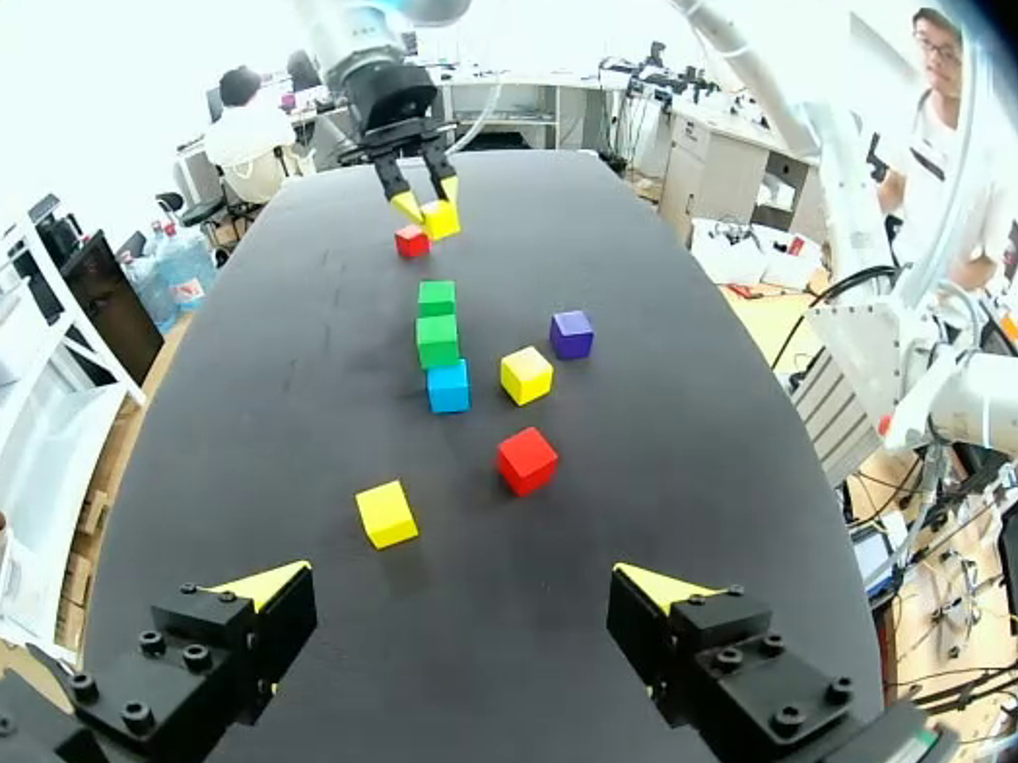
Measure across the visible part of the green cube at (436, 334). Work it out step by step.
Real size ~ 4.0 cm
Edge pixels: (434, 316), (440, 366)
Size in pixels = sqrt((440 - 434)**2 + (366 - 316)**2) = 50 px
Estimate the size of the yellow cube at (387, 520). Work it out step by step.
Real size ~ 3.7 cm
Edge pixels: (376, 489), (395, 541)
Size in pixels = sqrt((395 - 376)**2 + (541 - 489)**2) = 55 px
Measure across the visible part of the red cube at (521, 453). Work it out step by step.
Real size ~ 3.9 cm
Edge pixels: (509, 437), (542, 482)
Size in pixels = sqrt((542 - 509)**2 + (482 - 437)**2) = 56 px
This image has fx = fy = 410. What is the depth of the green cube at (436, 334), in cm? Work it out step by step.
Distance from the camera = focal length * real size / size in pixels = 410 * 4.0 / 50 = 32.8 cm
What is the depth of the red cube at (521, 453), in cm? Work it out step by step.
Distance from the camera = focal length * real size / size in pixels = 410 * 3.9 / 56 = 28.6 cm
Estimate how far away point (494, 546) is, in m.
0.264
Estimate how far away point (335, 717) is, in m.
0.196
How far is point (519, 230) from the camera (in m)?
0.511
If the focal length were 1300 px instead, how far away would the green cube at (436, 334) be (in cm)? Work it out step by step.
Distance from the camera = focal length * real size / size in pixels = 1300 * 4.0 / 50 = 104.0 cm
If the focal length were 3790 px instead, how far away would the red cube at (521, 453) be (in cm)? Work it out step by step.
Distance from the camera = focal length * real size / size in pixels = 3790 * 3.9 / 56 = 263.9 cm
